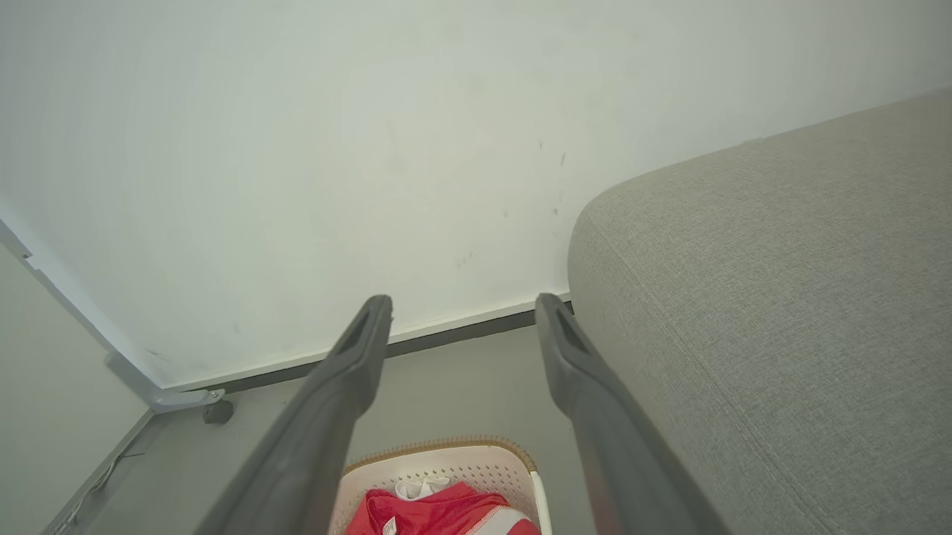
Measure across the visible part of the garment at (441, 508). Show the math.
Actual span ≈ 20.9 cm
Edges: (358, 508), (512, 508)
Span in pixels = 512 − 358 = 154 px
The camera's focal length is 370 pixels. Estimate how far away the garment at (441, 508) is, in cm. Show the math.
Distance from the camera = focal length × actual span ÷ span in pixels = 370 × 20.9 ÷ 154 = 50.2 cm
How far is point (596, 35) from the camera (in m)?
0.546
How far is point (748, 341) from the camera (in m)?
0.240
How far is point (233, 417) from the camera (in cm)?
95.1
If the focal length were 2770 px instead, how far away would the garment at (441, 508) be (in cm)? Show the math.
Distance from the camera = focal length × actual span ÷ span in pixels = 2770 × 20.9 ÷ 154 = 375.9 cm
